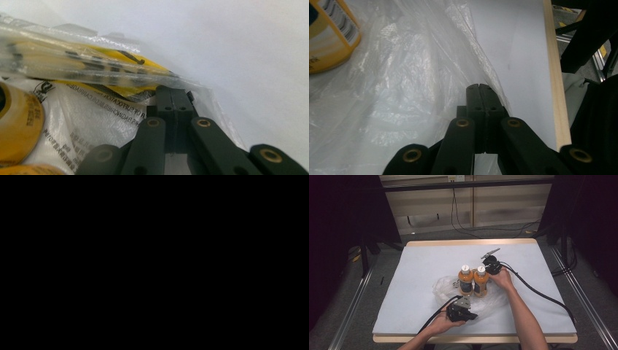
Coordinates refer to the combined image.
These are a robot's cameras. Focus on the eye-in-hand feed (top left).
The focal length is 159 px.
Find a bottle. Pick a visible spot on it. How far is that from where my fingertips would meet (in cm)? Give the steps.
Where the fingertips would meet: at (166, 96), depth: about 11.2 cm
Bottle: at (17, 124), depth: about 9.5 cm
Forward = object depth - fingertip depth = 9.5 - 11.2 = -1.7 cm
Right of the fingertips: about -9.1 cm
Down from the fingertips: about 1.6 cm
Distance = sqrt(forward^2 + right^2 + down^2) = sqrt((-1.7)^2 + (-9.1)^2 + 1.6^2) = 9.4 cm
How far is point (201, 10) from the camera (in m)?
0.145
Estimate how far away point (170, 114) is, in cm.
7.7
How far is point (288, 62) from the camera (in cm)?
11.7
